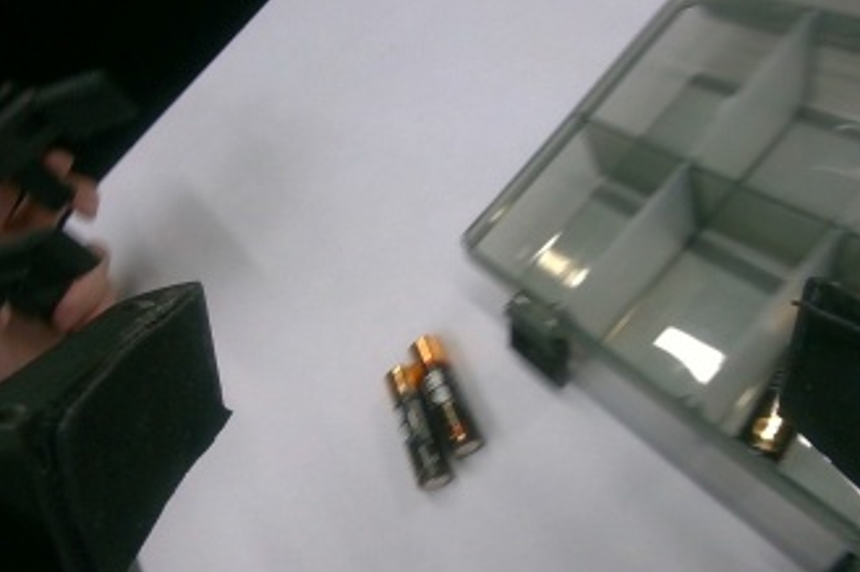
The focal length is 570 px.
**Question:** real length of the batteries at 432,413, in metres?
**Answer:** about 0.054 metres

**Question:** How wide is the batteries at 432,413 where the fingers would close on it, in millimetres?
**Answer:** about 26 millimetres

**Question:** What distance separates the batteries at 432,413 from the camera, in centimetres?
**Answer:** about 21.6 centimetres

